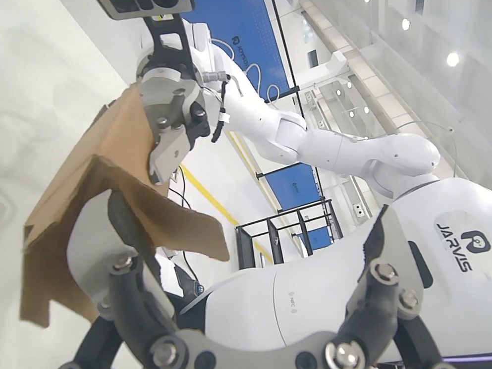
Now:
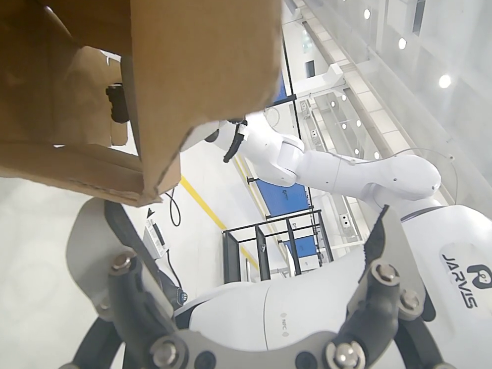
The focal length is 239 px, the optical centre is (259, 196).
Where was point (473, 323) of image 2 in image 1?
[469, 286]
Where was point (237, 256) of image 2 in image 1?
[251, 250]
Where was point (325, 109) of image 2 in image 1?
[331, 99]
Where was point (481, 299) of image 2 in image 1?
[476, 263]
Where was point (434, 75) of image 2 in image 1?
[441, 54]
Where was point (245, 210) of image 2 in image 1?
[256, 205]
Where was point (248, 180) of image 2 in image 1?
[258, 175]
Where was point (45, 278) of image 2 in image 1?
hidden
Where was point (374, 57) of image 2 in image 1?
[378, 41]
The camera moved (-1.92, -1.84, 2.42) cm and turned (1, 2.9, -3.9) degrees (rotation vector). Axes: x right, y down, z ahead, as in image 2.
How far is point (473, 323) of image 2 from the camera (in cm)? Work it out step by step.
Match in image 1: (469, 286)
Lens distortion: too large to triangulate
Depth ≈ 26.7 cm
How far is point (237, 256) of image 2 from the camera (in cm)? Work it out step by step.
Match in image 1: (251, 250)
Lens distortion: small
With the camera's turn undone = (251, 250) rotated by (-1, -2.9, 3.9) degrees = (235, 254)
Disparity in x = 235 − 237 = -2 px, too small to triangulate
Depth ≈ 278.2 cm
